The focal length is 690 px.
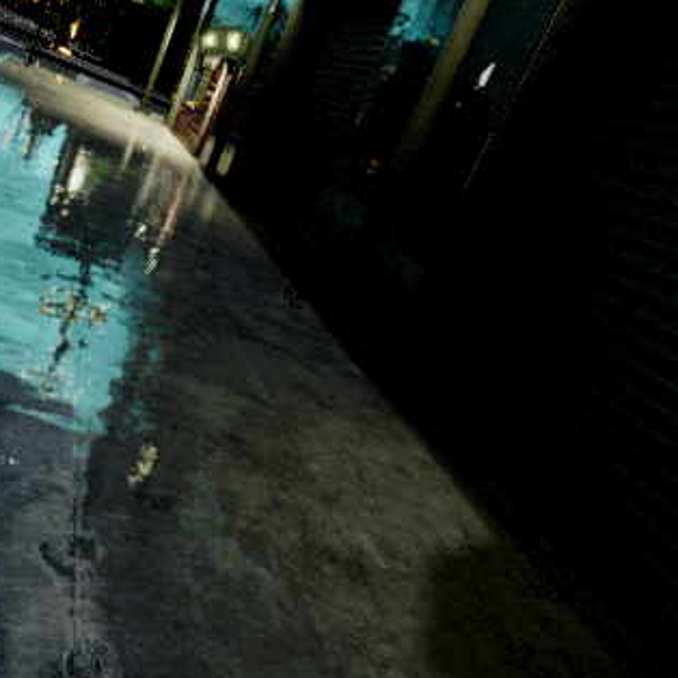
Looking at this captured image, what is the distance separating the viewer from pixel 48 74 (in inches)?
820

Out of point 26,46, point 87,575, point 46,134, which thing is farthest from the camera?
point 26,46

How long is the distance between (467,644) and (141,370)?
2194 mm

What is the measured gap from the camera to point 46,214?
6025mm

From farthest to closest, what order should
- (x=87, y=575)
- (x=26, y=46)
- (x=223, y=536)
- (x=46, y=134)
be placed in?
1. (x=26, y=46)
2. (x=46, y=134)
3. (x=223, y=536)
4. (x=87, y=575)

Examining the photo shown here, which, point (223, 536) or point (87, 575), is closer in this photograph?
point (87, 575)

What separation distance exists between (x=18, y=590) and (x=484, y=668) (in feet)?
6.00

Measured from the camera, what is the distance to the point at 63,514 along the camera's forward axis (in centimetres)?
249

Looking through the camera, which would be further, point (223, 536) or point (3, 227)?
point (3, 227)

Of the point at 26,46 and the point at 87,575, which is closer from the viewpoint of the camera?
the point at 87,575

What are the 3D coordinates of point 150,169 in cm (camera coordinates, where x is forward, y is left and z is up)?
(1121, 322, 287)

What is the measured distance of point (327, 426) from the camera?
14.5ft

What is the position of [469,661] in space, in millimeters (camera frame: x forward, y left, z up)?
(2881, -489, -1265)

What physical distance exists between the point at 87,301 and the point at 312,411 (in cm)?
170

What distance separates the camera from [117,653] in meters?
2.06

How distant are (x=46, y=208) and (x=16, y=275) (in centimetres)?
211

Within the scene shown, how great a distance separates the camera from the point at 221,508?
3.03m

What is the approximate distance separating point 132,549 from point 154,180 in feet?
28.8

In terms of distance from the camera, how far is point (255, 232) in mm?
10555

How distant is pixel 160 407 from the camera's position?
143 inches

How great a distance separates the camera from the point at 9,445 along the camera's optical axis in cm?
270

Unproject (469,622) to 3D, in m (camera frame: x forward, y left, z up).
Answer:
(3.14, -0.53, -1.21)

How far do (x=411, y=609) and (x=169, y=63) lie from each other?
50.3 m
